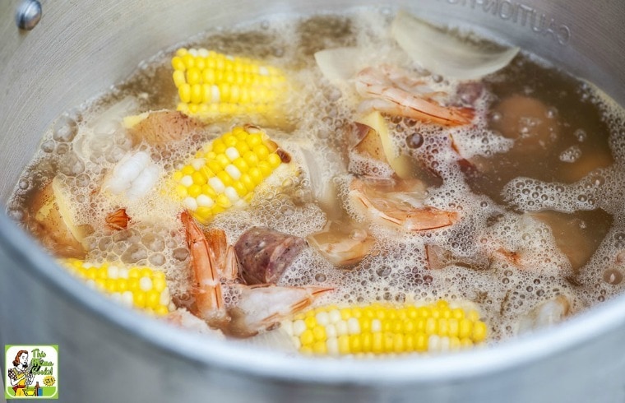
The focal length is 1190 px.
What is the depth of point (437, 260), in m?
0.683
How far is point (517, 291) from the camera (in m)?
0.671
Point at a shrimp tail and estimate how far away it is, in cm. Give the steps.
Position in the image: (205, 271)
Endpoints: (187, 212), (215, 320)
Span in pixels = √((215 - 187)² + (320 - 212)²) = 112 px
Actual span ≈ 6.1 cm
Depth = focal length × actual span / span in pixels = 1190 × 6.1 / 112 = 64.8 cm
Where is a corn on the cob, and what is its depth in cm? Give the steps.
Position in the image: (386, 330)
Endpoints: (287, 331), (484, 326)
Span in pixels = √((484 - 287)² + (331 - 326)²) = 197 px
Actual span ≈ 10.2 cm
Depth = focal length × actual span / span in pixels = 1190 × 10.2 / 197 = 61.6 cm
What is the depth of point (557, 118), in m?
0.771
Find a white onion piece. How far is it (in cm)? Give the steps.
Position in the image: (446, 50)
Endpoints: (391, 29), (499, 68)
Span in pixels = √((499 - 391)² + (68 - 29)²) = 115 px
Actual span ≈ 7.9 cm
Depth = focal length × actual span / span in pixels = 1190 × 7.9 / 115 = 81.7 cm
